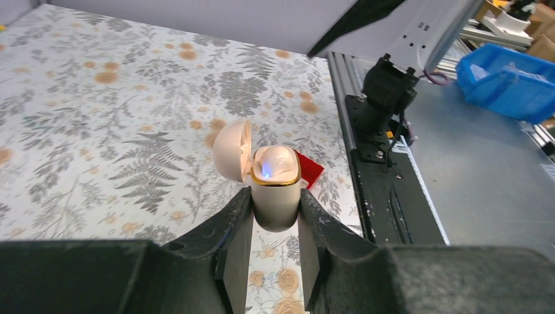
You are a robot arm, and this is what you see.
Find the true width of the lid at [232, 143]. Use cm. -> 1.7cm.
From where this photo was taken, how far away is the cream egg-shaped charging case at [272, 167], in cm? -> 12.1cm.
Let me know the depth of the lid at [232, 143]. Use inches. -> 4.6in.
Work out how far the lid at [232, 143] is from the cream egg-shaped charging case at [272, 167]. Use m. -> 0.020m.
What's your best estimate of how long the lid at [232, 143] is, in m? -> 0.025m.
